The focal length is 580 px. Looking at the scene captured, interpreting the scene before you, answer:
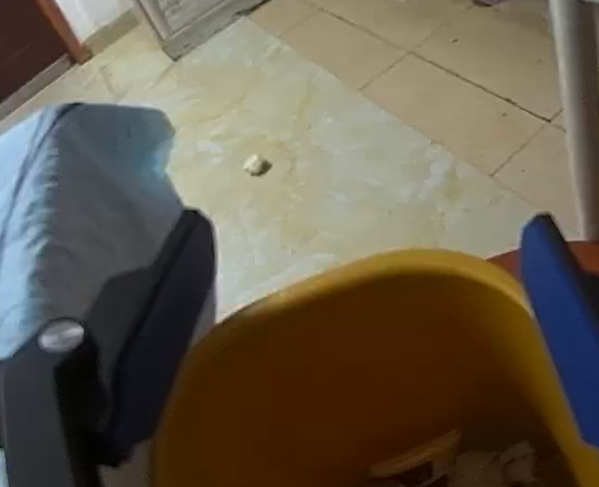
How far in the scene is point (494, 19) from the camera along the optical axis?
1413mm

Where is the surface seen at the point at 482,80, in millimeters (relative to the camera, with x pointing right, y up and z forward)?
(441, 382, 1292)

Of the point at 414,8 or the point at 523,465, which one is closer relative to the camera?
the point at 523,465

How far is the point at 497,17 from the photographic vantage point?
1.406 meters

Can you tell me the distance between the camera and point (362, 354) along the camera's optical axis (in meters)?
0.346

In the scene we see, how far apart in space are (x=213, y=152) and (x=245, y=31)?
0.632 metres

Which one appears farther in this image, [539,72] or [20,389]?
[539,72]

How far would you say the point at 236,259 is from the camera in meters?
1.290

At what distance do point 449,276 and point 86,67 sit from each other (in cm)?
245.3

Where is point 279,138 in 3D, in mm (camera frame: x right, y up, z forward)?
(-53, 273, 1487)

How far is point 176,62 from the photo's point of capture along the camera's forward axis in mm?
2023

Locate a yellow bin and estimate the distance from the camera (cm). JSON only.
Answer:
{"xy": [356, 309], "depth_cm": 31.9}

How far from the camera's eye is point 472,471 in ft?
1.288

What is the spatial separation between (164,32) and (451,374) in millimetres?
1894

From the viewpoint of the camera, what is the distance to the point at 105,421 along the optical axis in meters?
0.073

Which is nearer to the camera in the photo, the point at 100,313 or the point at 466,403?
the point at 100,313

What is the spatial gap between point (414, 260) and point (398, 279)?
0.014 m

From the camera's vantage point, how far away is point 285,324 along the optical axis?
322 millimetres

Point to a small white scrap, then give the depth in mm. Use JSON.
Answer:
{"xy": [256, 165], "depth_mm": 1464}
